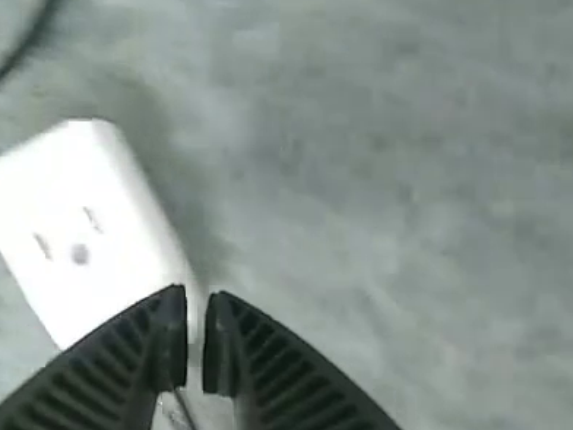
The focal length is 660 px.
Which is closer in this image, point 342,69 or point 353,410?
point 353,410

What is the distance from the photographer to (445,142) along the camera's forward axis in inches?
5.96

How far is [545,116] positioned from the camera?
15.0 centimetres

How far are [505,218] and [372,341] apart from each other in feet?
0.137

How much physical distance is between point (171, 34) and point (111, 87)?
18mm

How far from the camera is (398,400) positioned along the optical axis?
0.525 ft

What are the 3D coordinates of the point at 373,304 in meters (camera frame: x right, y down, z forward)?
(0.020, 0.021, 0.157)

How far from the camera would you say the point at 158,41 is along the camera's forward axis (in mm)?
149

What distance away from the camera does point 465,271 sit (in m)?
0.155

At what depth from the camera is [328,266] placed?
0.511 feet

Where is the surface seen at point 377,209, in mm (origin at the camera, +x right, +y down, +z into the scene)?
(21, -1, 154)

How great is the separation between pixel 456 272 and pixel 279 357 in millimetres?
62

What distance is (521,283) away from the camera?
156 mm

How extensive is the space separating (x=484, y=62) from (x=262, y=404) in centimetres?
9.3

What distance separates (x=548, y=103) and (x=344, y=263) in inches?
2.27

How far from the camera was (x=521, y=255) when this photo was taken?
0.155 meters

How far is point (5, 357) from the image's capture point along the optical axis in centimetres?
15.9

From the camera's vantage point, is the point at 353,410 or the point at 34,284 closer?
the point at 353,410

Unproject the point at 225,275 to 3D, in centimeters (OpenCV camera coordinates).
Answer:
(-1.4, 1.4, 15.6)

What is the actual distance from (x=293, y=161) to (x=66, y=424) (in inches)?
3.19

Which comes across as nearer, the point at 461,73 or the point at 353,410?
the point at 353,410
